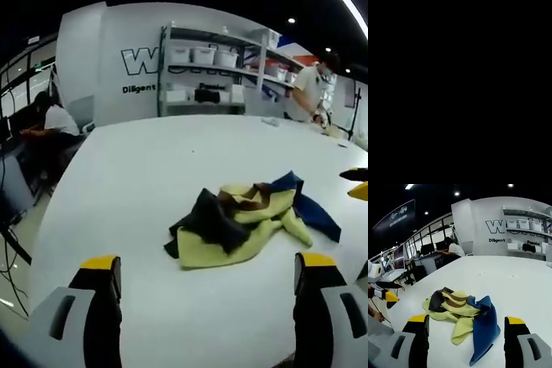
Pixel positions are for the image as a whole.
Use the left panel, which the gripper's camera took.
Prompt: how far away is the wide white desk near (143, 160) from the crumpled garment near (245, 224)
Measure in mm. Answer in JSON.
Response: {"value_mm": 374}

Prompt: Which would the camera see as farther away: the crumpled garment near (245, 224) or the wide white desk near (143, 160)? Answer in JSON.
Response: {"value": "wide white desk"}

Prompt: Give me the difference in range between the point at (159, 150) and the point at (140, 194), the first being farther. Measure in mm. Answer in JSON.
Response: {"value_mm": 201}

Prompt: I'm trying to tell which is farther from the camera, the point at (289, 296) or the point at (294, 100). Answer in JSON.
Response: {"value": "point at (294, 100)"}

Prompt: Estimate the camera's range to the point at (94, 270). Measure in mm. Answer in JSON.
Response: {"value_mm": 81}

Prompt: How far into the scene is the point at (237, 97), counting from the camera (mm)? Answer in JSON.
Response: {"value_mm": 2173}

Prompt: How far into the scene is the point at (309, 109), counting from the camera (mm)? Answer in JSON.
Response: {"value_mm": 1131}

Prompt: How far are the point at (289, 296) and the point at (294, 100) from each other (mm)? Answer in JSON.
Response: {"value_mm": 1797}

